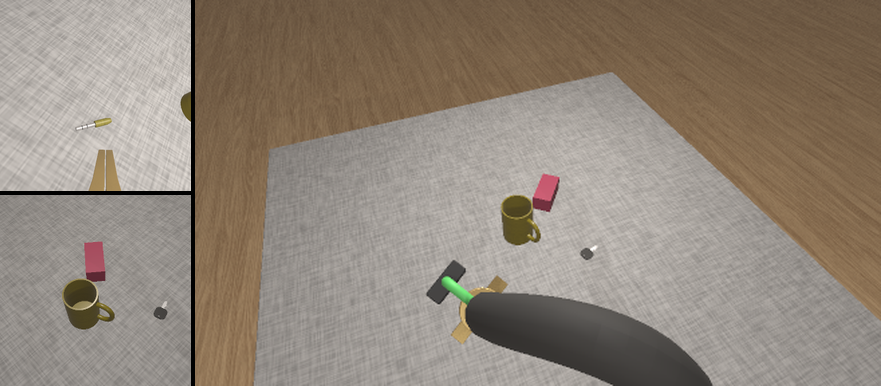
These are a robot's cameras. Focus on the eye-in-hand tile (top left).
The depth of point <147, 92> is 285 mm.
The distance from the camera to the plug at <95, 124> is 230 mm.
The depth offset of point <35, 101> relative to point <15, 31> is -36 mm.
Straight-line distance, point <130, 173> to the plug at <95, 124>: 90 mm.
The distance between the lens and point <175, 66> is 330 mm.
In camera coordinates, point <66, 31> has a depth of 293 mm.
